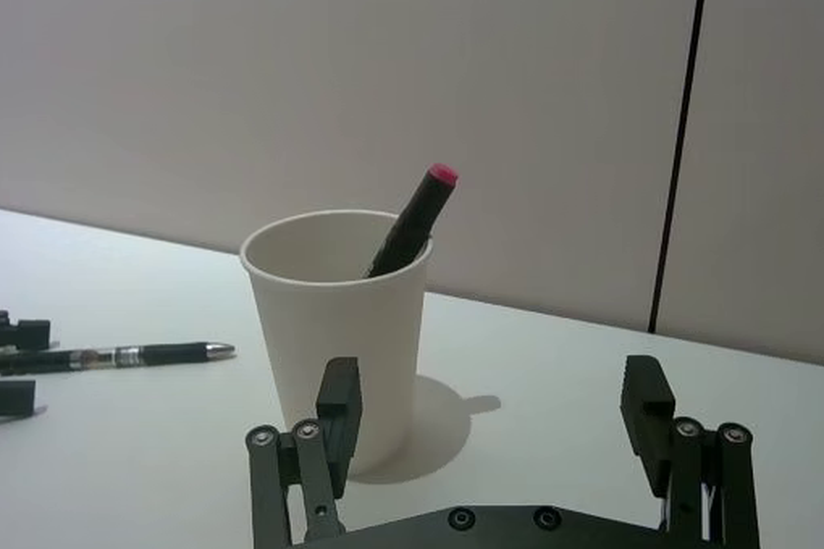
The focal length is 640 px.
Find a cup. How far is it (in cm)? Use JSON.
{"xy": [322, 312], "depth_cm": 25.8}
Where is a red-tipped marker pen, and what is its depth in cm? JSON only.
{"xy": [411, 231], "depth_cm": 29.3}
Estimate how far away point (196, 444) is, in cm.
33.0
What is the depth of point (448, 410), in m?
0.361
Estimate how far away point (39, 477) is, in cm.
30.7
